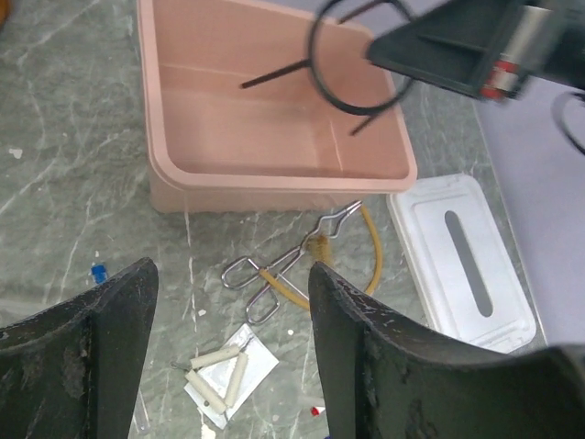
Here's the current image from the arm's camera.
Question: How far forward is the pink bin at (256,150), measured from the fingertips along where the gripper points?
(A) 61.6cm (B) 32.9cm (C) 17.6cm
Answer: B

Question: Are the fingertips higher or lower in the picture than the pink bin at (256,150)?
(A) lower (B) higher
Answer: A

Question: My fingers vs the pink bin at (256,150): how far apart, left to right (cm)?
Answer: 1.3cm right

